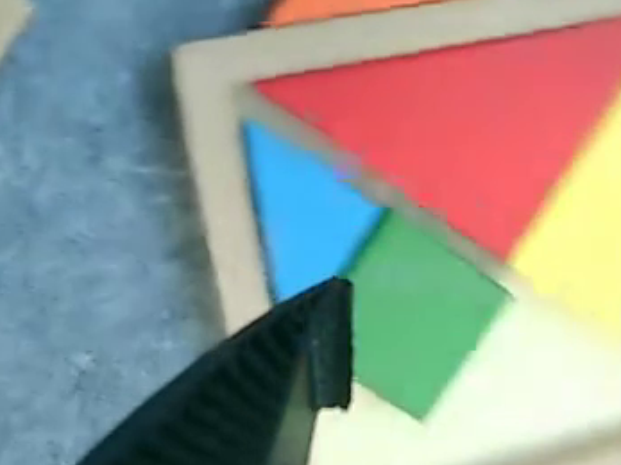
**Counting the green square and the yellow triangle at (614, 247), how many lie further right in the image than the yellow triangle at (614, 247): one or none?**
None

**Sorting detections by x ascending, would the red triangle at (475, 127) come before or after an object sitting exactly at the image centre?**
After

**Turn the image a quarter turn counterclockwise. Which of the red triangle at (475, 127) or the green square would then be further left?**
The red triangle

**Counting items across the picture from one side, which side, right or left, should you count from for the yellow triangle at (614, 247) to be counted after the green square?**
Left

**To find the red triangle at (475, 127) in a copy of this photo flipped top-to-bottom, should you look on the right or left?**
Right

